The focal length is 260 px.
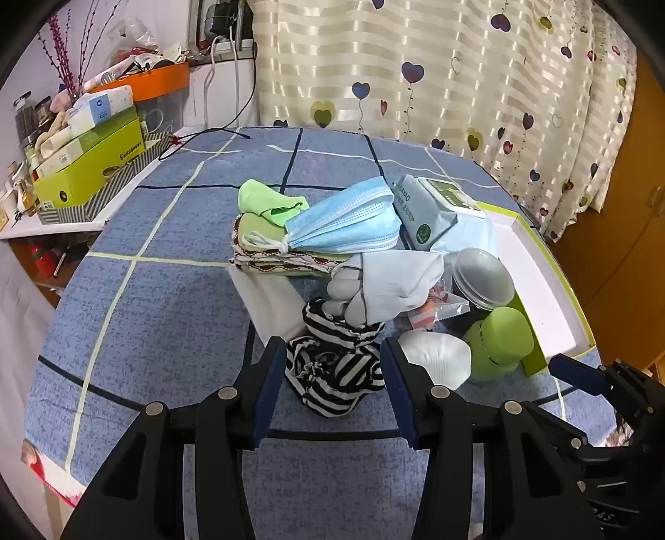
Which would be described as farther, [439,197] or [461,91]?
[461,91]

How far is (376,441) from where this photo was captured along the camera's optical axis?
0.525 feet

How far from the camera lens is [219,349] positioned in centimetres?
19.2

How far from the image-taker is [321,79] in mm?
487

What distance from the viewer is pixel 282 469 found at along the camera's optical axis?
0.456 ft

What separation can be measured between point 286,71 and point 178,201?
443mm

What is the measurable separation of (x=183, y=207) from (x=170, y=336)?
0.660 feet

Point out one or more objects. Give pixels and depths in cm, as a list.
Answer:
- heart-print curtain (416, 75): 50.7 cm
- green cloth (266, 204): 21.8 cm
- black-and-white striped cloth (333, 366): 17.4 cm

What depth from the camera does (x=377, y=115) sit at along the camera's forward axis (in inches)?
22.71

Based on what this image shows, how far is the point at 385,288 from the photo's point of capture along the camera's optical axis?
0.171 metres

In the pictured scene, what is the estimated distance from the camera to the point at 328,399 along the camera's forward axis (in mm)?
150

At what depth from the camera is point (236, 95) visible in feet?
1.845

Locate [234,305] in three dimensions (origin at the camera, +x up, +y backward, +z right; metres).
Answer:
(-0.025, -0.221, -0.088)

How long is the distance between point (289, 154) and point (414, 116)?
1.422 ft

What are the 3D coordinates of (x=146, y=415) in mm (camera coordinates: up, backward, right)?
(-45, -59, -61)

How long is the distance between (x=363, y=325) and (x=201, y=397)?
13.9 cm

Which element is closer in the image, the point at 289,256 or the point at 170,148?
the point at 289,256

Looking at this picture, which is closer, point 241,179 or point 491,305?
point 491,305
